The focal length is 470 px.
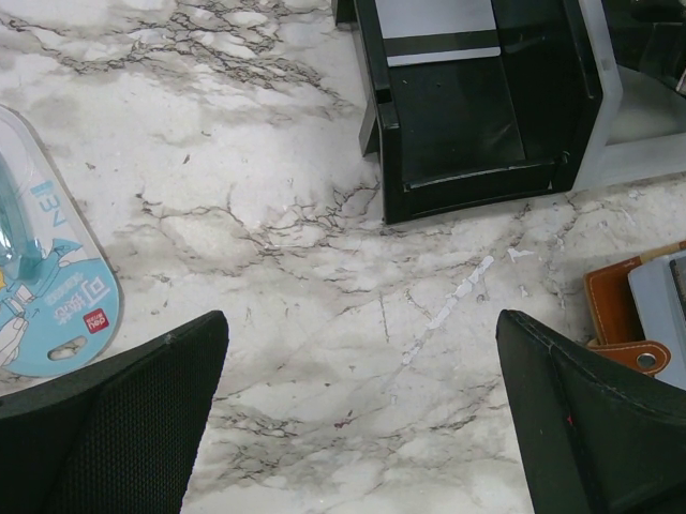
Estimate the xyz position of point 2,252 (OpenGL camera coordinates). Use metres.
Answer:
(-0.186, 0.002, -0.270)

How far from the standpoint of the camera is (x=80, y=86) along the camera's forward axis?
0.297 metres

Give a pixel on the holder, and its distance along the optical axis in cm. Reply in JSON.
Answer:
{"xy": [609, 302], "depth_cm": 26.7}

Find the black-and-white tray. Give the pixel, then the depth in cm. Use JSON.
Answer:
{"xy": [485, 177], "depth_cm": 26.1}

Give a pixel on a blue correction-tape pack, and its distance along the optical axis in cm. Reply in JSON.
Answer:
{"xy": [5, 241], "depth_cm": 27.1}

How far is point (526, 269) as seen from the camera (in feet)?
0.987

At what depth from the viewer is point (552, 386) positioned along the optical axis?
0.325 feet

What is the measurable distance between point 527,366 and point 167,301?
22.9 cm

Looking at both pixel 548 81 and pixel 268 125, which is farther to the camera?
pixel 268 125

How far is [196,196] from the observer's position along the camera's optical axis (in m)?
0.294

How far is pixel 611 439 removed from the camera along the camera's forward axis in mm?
74

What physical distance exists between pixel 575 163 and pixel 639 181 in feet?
0.300

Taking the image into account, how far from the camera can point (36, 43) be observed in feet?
0.979

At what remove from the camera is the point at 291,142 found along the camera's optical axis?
30.1 centimetres

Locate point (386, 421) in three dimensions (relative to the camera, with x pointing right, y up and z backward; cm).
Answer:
(2.7, -10.3, -28.7)

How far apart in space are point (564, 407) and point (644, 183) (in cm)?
28.8

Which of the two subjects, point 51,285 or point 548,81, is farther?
point 51,285

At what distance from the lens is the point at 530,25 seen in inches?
10.54

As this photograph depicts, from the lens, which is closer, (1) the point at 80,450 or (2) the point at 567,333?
(1) the point at 80,450

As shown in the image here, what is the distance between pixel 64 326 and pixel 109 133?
0.118 meters
